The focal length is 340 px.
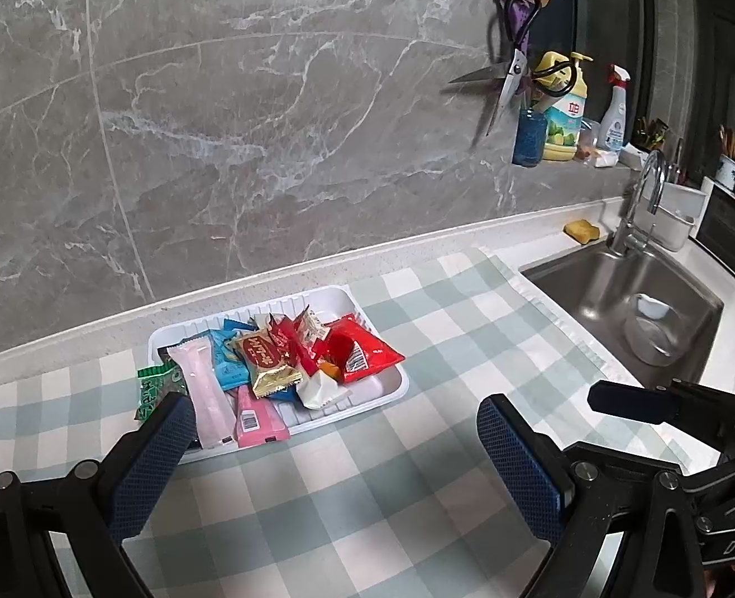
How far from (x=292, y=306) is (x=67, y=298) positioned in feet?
1.01

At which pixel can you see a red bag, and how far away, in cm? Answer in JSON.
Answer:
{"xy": [365, 351], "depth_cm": 34.6}

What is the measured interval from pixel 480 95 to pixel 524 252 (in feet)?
1.13

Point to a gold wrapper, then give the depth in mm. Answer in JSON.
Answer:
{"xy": [270, 365], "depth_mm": 320}

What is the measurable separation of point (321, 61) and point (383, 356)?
331 millimetres

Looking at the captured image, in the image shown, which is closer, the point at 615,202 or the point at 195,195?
the point at 195,195

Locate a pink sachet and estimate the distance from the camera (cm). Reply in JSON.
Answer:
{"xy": [256, 421], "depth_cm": 29.8}

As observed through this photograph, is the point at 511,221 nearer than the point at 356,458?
No

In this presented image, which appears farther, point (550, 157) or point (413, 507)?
point (550, 157)

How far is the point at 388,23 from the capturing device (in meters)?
0.32

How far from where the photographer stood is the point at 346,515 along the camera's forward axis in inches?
10.57

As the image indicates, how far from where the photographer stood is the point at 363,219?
47.9 cm

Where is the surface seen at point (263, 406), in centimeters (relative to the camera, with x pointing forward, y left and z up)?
(31.7, 10.1, -10.5)

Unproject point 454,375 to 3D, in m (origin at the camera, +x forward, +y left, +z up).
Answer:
(0.404, -0.106, -0.092)

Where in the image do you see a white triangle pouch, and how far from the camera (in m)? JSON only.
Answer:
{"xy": [320, 390], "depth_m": 0.328}

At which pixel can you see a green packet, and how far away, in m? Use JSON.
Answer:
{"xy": [153, 390], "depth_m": 0.300}

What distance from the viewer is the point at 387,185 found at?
46.4cm

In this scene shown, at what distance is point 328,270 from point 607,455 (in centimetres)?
42.1

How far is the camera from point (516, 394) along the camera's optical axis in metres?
0.38

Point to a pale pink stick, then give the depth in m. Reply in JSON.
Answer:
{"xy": [203, 393], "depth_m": 0.289}

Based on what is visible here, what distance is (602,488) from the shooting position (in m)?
0.06

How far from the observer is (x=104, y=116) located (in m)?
0.23

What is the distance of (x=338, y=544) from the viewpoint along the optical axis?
0.807 feet
